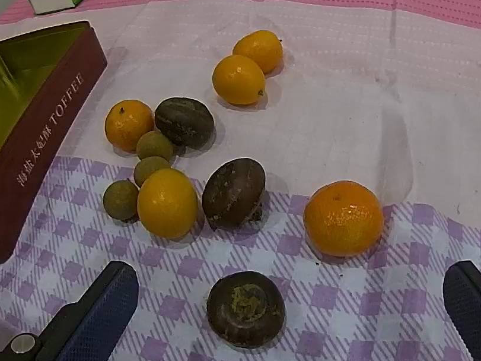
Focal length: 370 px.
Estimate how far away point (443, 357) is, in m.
0.14
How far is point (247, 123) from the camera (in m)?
0.26
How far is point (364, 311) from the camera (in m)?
0.17
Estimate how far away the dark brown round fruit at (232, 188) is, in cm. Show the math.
True size ~ 3.7 cm
Edge pixels: (231, 161), (235, 227)
Size in the image = sqrt((235 - 231)**2 + (227 - 161)**2) = 66 px
Distance from the camera = focal length * true size / size in the image = 370 * 3.7 / 66 = 20.7 cm
